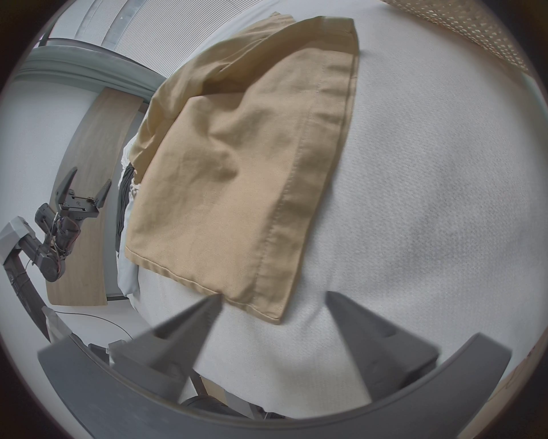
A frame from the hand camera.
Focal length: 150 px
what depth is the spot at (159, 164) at about 9.7 cm
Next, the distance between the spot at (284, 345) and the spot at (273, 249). about 6.7 cm
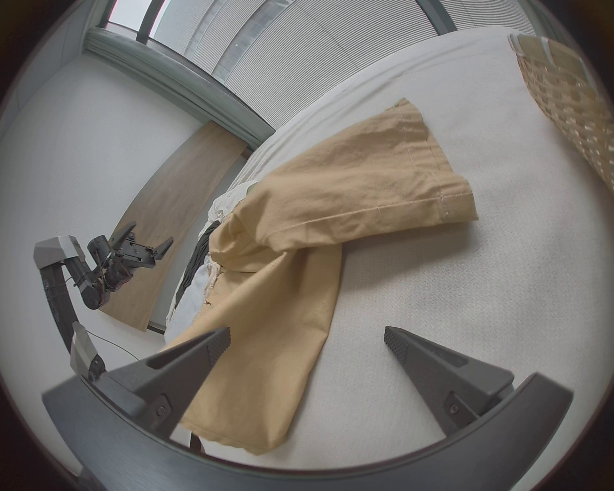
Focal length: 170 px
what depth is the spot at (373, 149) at about 13.6 cm
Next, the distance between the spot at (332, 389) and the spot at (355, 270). about 8.8 cm
